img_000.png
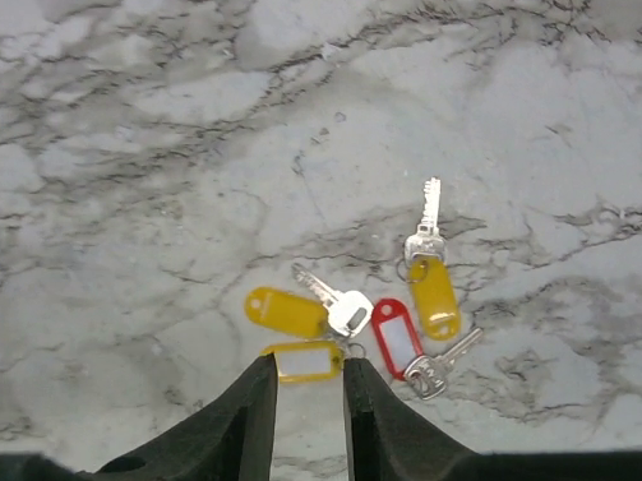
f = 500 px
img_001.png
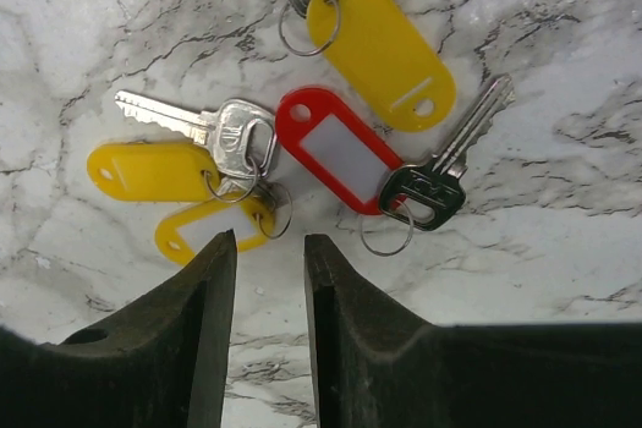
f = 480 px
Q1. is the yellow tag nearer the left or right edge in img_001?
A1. Left

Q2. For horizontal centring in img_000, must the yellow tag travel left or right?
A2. Left

